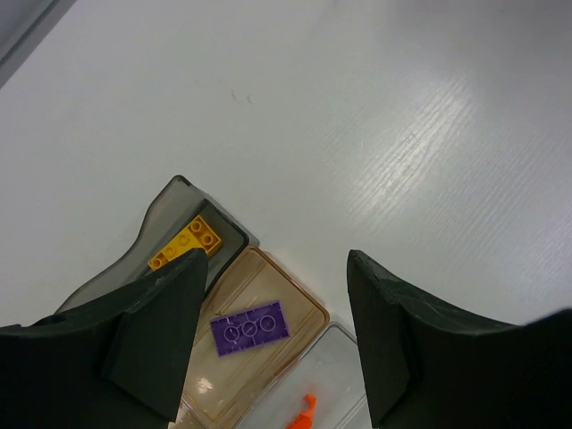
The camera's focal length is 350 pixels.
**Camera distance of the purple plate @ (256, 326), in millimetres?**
289 mm

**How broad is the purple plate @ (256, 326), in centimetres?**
2.9 cm

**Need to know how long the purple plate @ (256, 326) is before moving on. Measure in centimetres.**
6.1 cm

